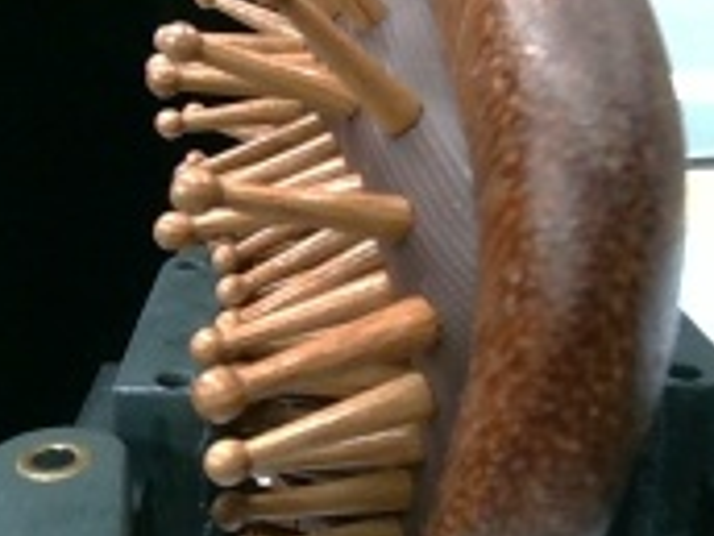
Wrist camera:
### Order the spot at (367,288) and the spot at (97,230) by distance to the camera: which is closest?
spot at (367,288)

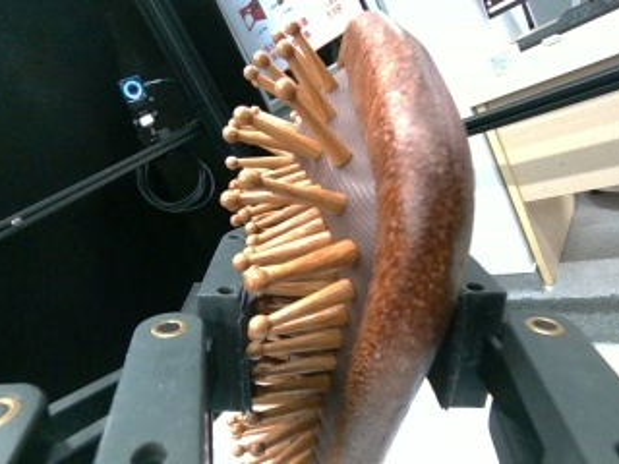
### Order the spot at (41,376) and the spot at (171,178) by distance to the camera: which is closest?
spot at (41,376)

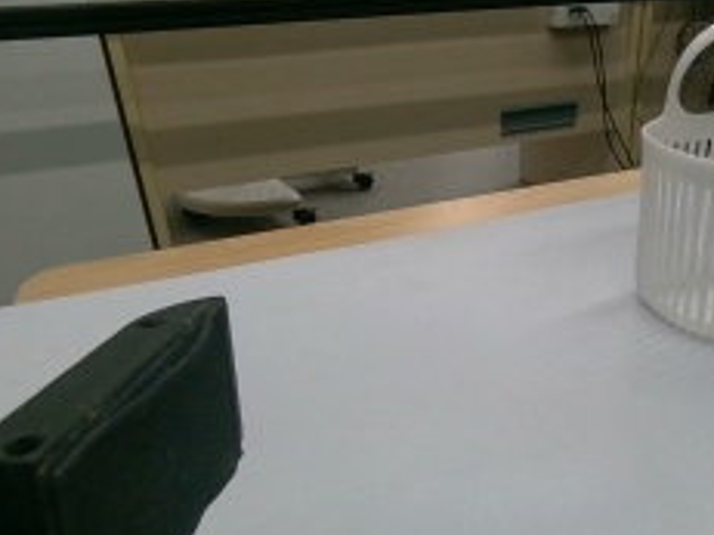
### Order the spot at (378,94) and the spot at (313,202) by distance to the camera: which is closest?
spot at (378,94)

